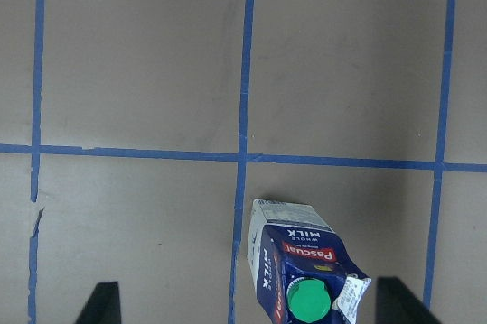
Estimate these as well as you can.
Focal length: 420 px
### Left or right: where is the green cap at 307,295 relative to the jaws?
Right for the green cap at 307,295.

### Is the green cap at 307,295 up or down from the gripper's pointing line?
Go down.

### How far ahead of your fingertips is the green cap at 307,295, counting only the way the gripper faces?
14.9 centimeters from the fingertips.

